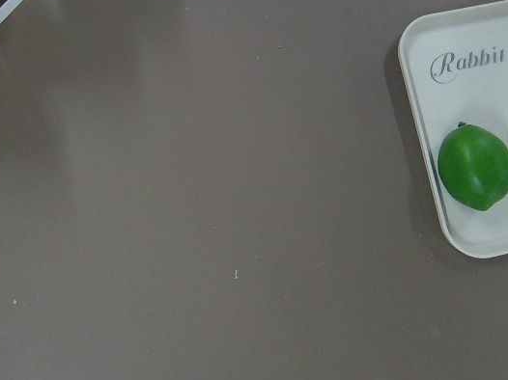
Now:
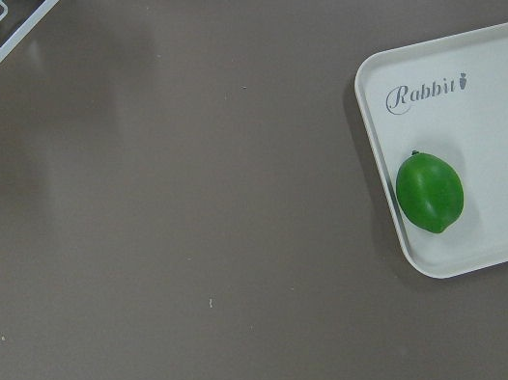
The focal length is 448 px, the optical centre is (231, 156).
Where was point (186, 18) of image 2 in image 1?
out of view
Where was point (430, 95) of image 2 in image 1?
[477, 64]
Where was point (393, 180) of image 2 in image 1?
[435, 153]
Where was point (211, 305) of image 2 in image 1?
[235, 277]
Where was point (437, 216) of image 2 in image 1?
[484, 192]
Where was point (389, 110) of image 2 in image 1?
[434, 78]
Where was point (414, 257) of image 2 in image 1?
[453, 234]
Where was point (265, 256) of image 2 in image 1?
[294, 227]
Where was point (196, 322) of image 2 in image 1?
[219, 294]
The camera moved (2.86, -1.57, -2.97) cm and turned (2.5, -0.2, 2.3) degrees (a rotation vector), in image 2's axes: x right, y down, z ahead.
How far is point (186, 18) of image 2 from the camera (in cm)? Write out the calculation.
Match in image 1: out of view, so can't triangulate
Depth by eye ≈ 45.2 cm
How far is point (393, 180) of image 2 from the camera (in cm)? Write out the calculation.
Match in image 1: (435, 153)
Lens distortion: small
With the camera's turn undone = (435, 153) rotated by (-2.5, 0.2, -2.3) degrees = (437, 164)
Disparity in x = 437 - 393 = 44 px
Pixels from centre = 437 - 231 = 206 px
Depth = (focal length * move right - pixels from centre * move ahead) / disparity = (448 * 2.86 - 206 * (-2.97)) / 44 = (1281.28 - (-611.82)) / 44 = 1893.1 / 44 = 43.0 cm
